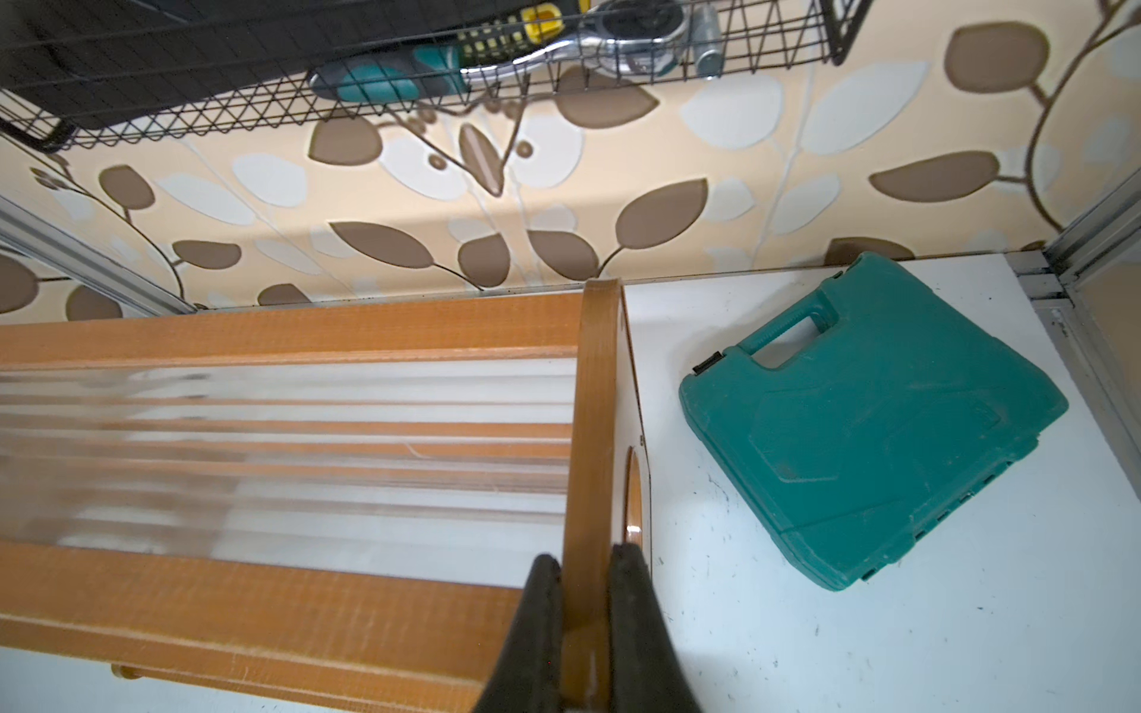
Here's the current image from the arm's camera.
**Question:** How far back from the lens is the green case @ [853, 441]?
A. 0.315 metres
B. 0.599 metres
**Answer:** A.

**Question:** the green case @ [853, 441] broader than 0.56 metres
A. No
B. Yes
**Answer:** A.

